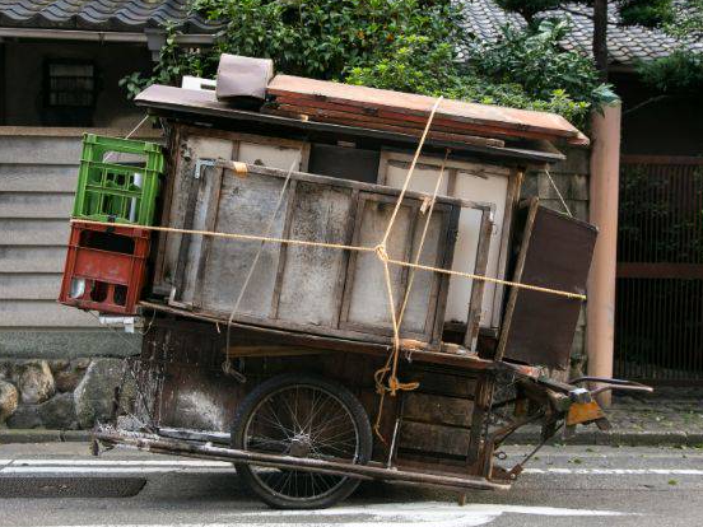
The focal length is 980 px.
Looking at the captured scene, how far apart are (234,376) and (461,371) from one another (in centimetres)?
155

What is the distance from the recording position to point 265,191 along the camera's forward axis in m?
6.23

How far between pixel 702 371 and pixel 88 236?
26.4ft

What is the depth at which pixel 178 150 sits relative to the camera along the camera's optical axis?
6557 mm

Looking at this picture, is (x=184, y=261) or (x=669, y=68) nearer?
(x=184, y=261)

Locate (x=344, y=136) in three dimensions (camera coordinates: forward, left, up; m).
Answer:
(6.53, 0.05, 0.85)

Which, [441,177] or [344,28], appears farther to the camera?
[344,28]

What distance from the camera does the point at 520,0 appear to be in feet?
45.5

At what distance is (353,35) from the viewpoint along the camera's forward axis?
1042 centimetres

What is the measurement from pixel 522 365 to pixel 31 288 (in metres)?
5.77

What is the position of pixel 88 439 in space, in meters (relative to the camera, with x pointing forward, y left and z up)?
(9.61, 2.60, -1.74)

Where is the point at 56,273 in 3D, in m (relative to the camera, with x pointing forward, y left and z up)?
(10.22, 3.10, -0.10)

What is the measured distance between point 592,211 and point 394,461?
5.12 metres

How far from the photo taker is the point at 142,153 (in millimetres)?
6430

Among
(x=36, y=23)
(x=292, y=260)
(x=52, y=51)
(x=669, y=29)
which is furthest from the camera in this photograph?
(x=669, y=29)

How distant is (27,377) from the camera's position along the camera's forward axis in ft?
32.7

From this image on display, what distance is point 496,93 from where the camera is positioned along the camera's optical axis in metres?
10.4

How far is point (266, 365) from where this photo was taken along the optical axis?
668 centimetres

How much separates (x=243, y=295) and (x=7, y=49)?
6544 millimetres

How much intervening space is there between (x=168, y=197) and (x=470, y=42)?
663cm

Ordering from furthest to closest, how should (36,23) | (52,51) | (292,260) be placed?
(52,51)
(36,23)
(292,260)

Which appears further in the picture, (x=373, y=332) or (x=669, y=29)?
(x=669, y=29)

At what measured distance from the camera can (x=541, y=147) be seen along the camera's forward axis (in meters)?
6.82
